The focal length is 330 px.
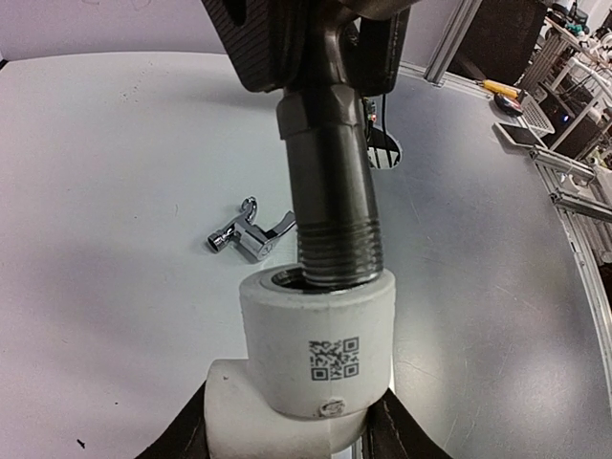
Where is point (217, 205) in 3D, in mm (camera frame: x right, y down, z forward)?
(-98, -23, 390)

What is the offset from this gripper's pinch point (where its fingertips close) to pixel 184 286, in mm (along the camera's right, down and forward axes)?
(-121, 15, 235)

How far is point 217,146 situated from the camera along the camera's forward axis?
0.44 meters

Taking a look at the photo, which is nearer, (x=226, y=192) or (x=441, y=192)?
(x=226, y=192)

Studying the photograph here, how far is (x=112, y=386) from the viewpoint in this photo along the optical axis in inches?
10.14

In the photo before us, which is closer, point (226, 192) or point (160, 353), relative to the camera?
point (160, 353)

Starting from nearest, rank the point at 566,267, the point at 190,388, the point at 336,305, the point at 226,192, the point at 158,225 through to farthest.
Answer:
the point at 336,305, the point at 190,388, the point at 158,225, the point at 226,192, the point at 566,267

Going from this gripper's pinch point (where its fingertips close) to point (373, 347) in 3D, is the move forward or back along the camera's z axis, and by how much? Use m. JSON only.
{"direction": "back", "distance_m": 0.030}

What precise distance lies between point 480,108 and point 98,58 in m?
0.84

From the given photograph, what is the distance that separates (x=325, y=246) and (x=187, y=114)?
1.553 feet

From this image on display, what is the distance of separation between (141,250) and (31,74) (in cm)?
54.1

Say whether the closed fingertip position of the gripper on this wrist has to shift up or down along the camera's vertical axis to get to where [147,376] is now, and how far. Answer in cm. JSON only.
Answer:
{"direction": "down", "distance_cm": 9.7}

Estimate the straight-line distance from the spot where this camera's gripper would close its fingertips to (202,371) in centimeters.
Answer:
23.3

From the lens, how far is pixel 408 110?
560 millimetres

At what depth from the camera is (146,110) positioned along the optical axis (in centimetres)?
46.2

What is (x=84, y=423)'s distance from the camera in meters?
0.23

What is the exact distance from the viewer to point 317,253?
67mm

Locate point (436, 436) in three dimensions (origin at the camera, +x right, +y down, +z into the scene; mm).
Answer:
(147, 224, 272)

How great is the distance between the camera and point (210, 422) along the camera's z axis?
0.07 metres

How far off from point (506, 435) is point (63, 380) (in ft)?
1.63

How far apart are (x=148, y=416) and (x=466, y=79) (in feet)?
2.99

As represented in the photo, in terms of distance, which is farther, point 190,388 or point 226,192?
point 226,192

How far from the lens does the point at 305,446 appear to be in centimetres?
6.4

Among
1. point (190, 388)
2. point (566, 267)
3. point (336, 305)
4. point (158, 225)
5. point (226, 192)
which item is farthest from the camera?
point (566, 267)

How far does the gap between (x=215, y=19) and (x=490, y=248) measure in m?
0.47

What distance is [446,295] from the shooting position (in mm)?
366

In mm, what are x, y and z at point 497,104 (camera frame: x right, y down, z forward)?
(498, -296, 668)
